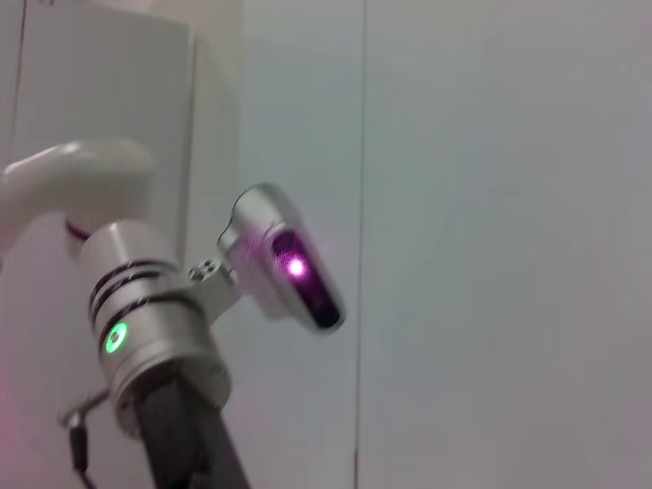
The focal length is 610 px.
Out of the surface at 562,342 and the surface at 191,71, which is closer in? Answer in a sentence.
Between the surface at 562,342 and the surface at 191,71, the one closer to the camera is the surface at 562,342.
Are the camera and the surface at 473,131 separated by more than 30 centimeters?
Yes.
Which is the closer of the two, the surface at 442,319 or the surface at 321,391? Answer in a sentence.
Comparing how far the surface at 442,319 and the surface at 321,391 are from the camera, the nearer is the surface at 442,319.
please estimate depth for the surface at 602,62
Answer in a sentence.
The range from the camera to the surface at 602,62 is 47.9 centimeters.
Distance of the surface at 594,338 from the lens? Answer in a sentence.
In camera coordinates, the surface at 594,338 has a depth of 47.3 centimeters.
